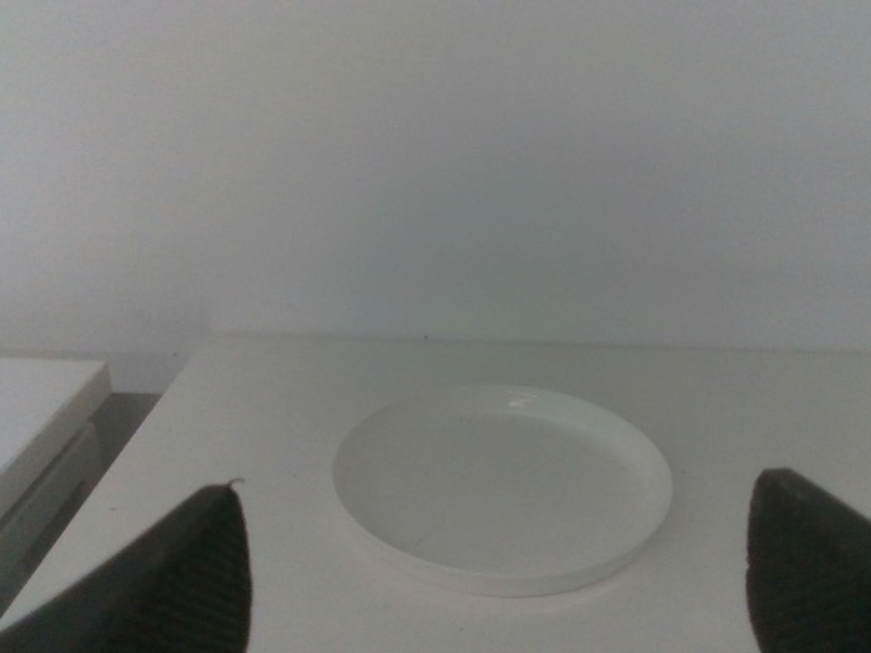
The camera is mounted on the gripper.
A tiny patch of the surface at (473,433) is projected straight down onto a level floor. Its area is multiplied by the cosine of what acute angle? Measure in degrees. 2
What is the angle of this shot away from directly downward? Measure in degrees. 67
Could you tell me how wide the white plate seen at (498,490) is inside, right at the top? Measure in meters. 0.18
